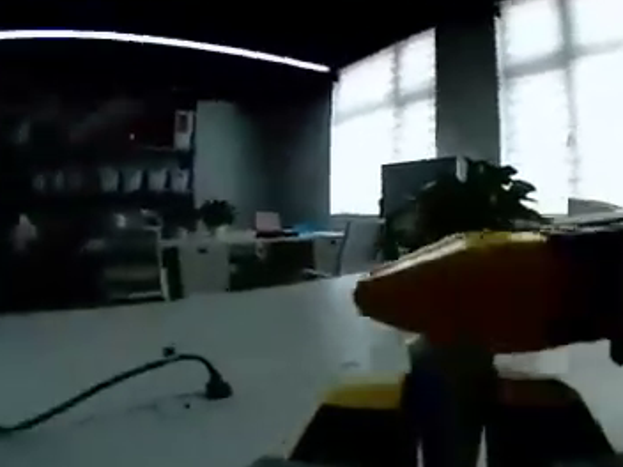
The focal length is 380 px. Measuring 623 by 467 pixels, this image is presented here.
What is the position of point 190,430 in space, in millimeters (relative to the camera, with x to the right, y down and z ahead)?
(-157, 219, 374)

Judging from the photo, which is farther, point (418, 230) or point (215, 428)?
point (418, 230)

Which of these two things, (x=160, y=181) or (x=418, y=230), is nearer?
(x=418, y=230)

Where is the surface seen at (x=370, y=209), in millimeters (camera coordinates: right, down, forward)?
(617, -248, 3849)

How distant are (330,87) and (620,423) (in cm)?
467.2

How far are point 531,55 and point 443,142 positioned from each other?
1.036m

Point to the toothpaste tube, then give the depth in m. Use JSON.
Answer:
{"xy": [450, 462], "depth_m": 0.095}

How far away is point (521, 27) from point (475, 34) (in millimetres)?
419

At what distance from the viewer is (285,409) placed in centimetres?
42.6

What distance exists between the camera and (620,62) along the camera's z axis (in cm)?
156.1

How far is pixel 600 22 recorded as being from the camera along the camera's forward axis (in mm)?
1623

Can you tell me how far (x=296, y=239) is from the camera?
324.3 centimetres

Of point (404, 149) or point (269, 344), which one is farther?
point (404, 149)

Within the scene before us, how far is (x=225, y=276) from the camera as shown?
3.061 meters

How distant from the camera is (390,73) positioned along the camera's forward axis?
348.0cm

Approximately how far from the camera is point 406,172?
2.948 m

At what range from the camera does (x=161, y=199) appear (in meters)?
4.776

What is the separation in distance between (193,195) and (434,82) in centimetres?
345.4
